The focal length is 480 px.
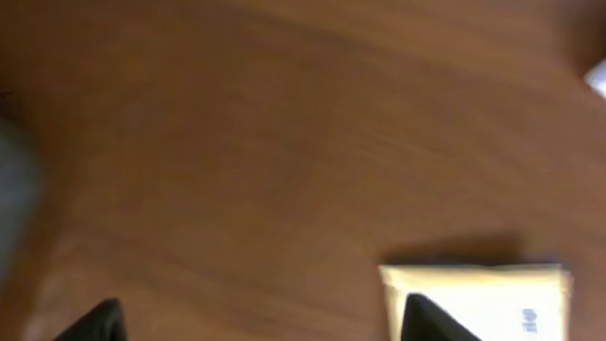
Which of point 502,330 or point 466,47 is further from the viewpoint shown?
point 466,47

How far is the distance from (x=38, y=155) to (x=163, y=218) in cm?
13.1

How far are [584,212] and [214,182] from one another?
1.046ft

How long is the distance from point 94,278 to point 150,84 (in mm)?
180

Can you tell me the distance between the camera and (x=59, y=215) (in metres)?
0.410

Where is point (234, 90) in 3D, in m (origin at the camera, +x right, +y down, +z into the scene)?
(-0.063, -0.073, 0.427)

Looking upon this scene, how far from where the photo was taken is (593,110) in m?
0.431

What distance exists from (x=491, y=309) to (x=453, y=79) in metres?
0.196

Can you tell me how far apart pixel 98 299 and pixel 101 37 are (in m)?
0.239

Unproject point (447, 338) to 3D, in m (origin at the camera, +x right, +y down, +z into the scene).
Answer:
(0.022, 0.026, 0.076)

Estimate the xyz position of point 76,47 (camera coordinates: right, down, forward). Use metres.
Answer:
(-0.213, -0.116, 0.428)

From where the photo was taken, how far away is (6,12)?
430mm

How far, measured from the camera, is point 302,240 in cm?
41.4

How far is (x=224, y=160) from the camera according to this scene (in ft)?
1.378

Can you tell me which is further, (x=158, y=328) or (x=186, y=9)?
(x=186, y=9)

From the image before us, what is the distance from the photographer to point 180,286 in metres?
0.407

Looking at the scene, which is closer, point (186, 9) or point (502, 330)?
point (502, 330)

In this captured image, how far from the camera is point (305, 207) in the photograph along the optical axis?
0.417m

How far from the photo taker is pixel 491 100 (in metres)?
0.431

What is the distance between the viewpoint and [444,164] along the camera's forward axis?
16.68 inches

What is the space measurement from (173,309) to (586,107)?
40.0 cm
